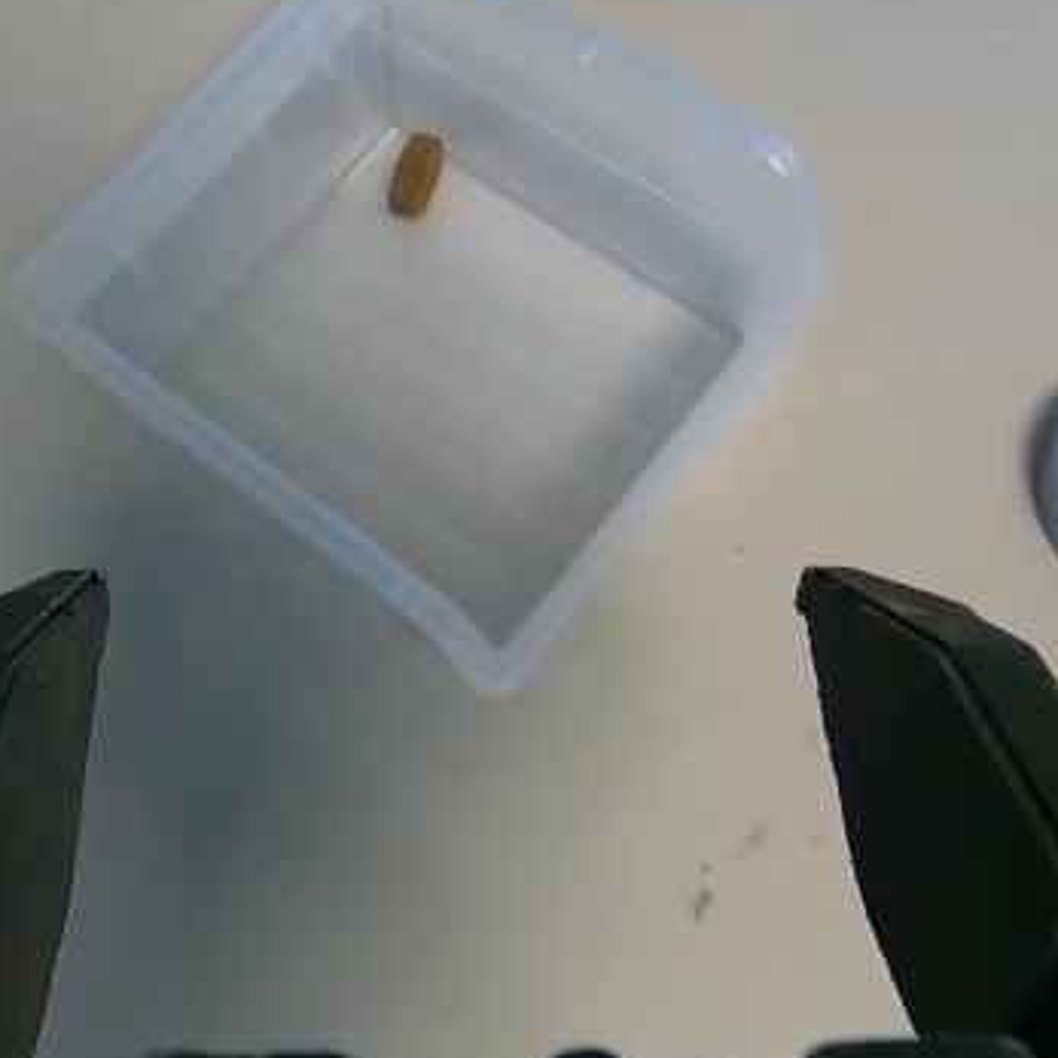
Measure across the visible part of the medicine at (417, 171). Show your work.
Real size ≈ 1.8 cm
Endpoints: (399, 217), (432, 135)
Size in pixels = √((432 - 399)² + (217 - 135)²) = 88 px
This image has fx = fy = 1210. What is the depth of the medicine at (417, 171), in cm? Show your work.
Distance from the camera = focal length × real size / size in pixels = 1210 × 1.8 / 88 = 24.8 cm
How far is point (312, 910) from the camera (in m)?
0.200
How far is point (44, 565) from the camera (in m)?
0.230
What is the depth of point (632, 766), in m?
0.203
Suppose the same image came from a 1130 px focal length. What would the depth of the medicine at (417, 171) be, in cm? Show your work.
Distance from the camera = focal length × real size / size in pixels = 1130 × 1.8 / 88 = 23.1 cm
